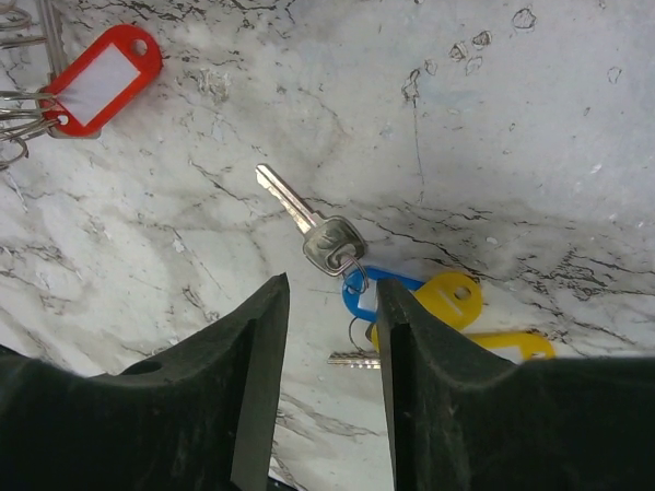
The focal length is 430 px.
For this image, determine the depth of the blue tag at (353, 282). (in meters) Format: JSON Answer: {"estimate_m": 0.172}
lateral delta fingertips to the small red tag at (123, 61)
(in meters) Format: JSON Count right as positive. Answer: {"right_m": -0.075}
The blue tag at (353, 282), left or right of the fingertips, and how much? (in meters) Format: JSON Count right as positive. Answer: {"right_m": 0.008}
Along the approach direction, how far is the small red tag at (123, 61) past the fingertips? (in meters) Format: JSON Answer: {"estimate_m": 0.066}
